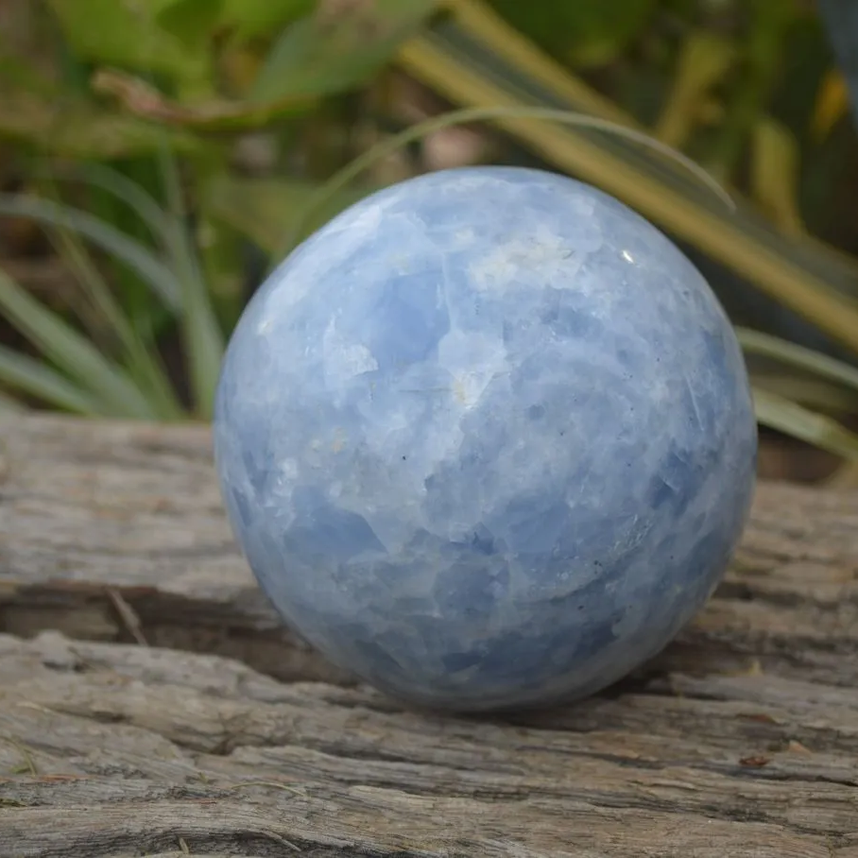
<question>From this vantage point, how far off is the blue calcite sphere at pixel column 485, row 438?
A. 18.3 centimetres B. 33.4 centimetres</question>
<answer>B</answer>
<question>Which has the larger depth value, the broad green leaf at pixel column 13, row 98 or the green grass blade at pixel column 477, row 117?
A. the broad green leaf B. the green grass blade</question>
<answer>A</answer>
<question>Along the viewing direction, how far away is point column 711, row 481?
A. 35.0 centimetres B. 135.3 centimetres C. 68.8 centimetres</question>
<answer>A</answer>
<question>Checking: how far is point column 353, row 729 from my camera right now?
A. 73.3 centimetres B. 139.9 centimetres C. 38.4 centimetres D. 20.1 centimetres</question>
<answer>C</answer>
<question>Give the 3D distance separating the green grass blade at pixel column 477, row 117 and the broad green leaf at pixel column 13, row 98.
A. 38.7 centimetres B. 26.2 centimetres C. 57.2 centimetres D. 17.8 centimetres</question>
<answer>D</answer>
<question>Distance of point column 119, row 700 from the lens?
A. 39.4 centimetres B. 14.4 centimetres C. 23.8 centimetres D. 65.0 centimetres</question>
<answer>A</answer>
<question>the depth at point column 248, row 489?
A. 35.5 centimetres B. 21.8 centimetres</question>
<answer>A</answer>
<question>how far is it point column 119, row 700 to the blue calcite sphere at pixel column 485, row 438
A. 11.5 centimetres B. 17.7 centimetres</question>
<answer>A</answer>
